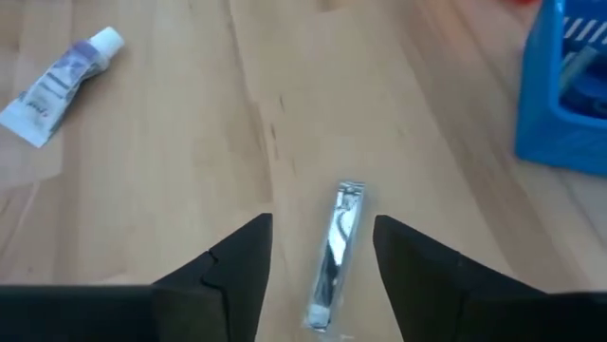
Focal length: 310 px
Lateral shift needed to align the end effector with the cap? 15.7 centimeters to the left
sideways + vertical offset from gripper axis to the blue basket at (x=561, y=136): 10.7 centimeters to the right, 2.2 centimeters up
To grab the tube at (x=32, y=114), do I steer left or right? left
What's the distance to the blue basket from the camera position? 13.7 centimeters
